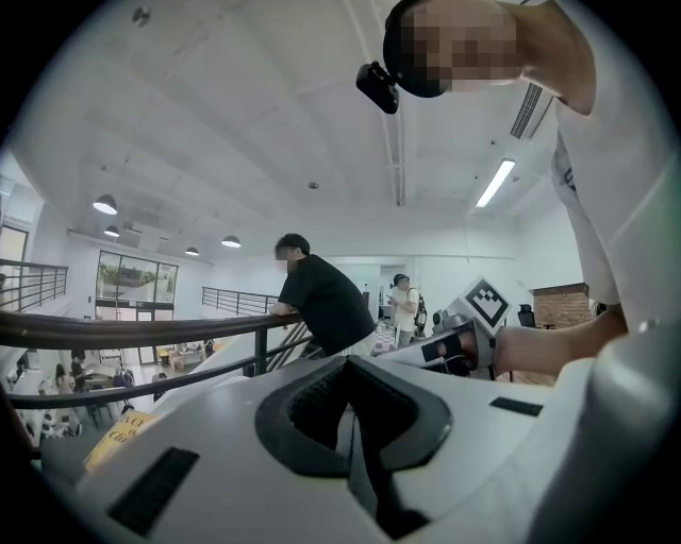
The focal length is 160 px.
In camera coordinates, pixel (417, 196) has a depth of 10 ft.
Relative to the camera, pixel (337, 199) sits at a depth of 12 ft.
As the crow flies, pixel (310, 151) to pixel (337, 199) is 5 ft.
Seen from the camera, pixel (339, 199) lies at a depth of 12 ft.
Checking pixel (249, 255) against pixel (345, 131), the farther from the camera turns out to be pixel (249, 255).
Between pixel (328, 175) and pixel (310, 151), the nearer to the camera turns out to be pixel (310, 151).
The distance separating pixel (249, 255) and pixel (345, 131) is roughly 14 ft.
